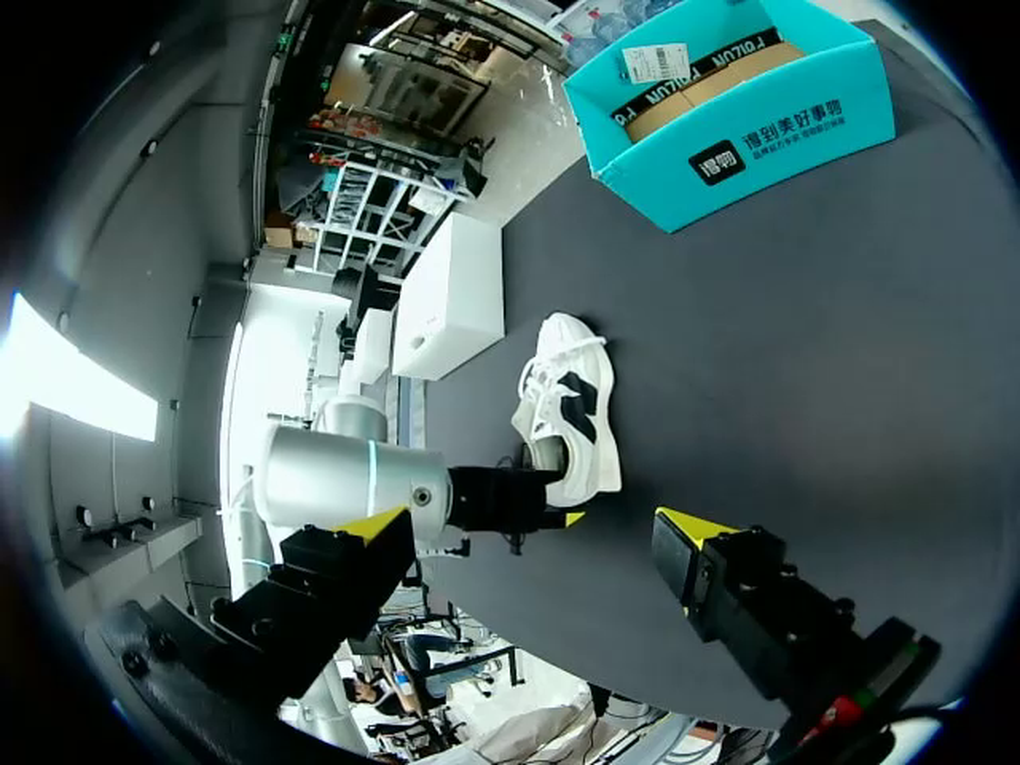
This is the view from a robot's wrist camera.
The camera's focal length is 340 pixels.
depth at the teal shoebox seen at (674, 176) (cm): 30
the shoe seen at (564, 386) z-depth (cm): 44
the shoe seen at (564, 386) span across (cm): 13
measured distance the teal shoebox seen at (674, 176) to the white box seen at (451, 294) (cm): 47
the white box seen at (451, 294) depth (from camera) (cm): 63
